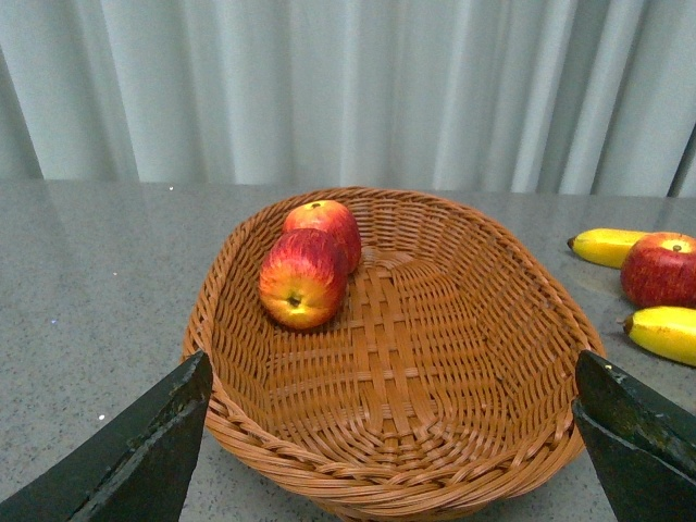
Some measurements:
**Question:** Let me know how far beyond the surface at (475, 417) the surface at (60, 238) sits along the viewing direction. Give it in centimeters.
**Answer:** Roughly 22.9 centimetres

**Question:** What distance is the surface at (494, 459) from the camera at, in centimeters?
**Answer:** Roughly 17.1 centimetres

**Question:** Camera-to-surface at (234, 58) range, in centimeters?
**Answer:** Roughly 57.3 centimetres

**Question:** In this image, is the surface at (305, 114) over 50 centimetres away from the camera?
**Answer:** Yes

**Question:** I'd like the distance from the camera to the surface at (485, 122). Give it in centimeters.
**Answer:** Roughly 63.6 centimetres

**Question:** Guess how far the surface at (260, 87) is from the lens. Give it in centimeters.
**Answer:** Roughly 60.4 centimetres

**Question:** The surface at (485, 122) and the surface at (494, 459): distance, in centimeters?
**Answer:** Roughly 56.7 centimetres

